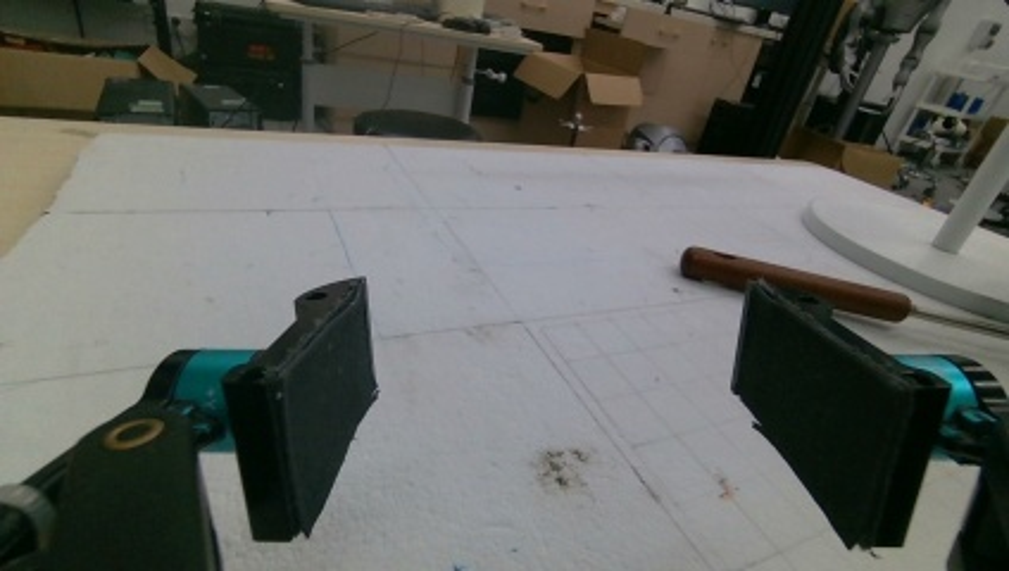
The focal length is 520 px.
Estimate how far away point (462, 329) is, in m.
0.224
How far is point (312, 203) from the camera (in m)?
0.307
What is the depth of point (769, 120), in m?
1.411
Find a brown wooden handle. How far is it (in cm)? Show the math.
Position in the image: (729, 270)
Endpoints: (681, 260), (911, 311)
Apparent span = sqrt((911 - 681)^2 + (311 - 260)^2) = 236 px
Physical span: about 12.7 cm
Distance from the camera = focal length * physical span / apparent span = 520 * 12.7 / 236 = 28.0 cm
